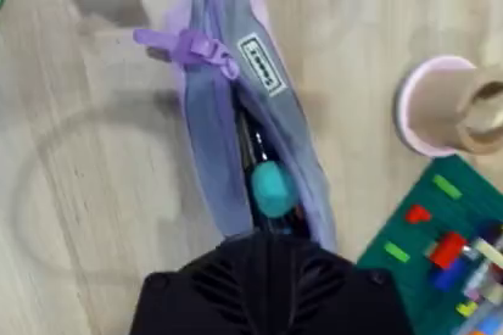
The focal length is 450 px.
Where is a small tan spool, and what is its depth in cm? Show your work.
Location: (447, 91)
Edges: (465, 70), (465, 150)
Size in pixels = 150 - 70 = 80 px
Physical size ≈ 5.7 cm
Depth = focal length · physical size / size in pixels = 450 · 5.7 / 80 = 32.1 cm
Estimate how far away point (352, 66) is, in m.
0.350
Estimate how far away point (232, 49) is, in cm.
25.6
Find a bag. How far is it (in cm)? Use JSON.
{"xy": [214, 38], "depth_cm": 23.7}
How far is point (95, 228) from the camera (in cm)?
34.1
